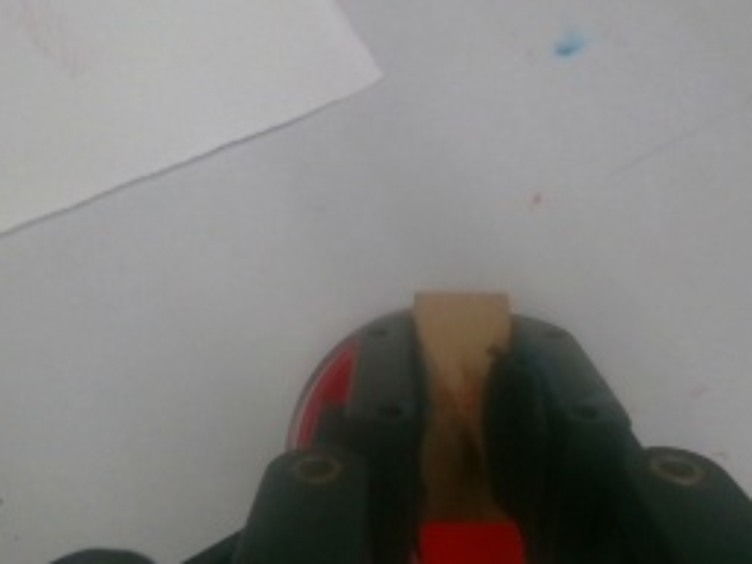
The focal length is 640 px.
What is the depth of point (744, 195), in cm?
20.3
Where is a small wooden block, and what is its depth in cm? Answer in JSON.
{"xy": [462, 321], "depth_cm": 10.0}
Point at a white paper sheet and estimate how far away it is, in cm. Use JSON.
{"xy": [4, 107], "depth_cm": 18.1}
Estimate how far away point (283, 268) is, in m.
0.178
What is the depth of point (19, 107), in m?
0.182
